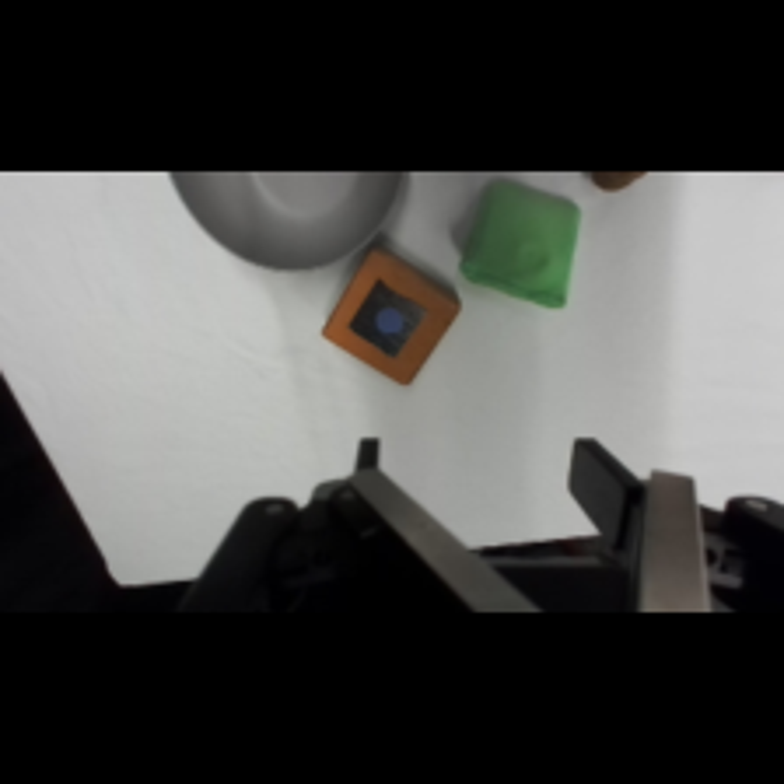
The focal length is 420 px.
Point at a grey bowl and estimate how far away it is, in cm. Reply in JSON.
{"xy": [267, 218], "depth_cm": 36.4}
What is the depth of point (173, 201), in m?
0.374
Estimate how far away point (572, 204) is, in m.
0.348
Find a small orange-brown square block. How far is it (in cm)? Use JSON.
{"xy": [390, 316], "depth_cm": 36.3}
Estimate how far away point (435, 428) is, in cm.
43.7
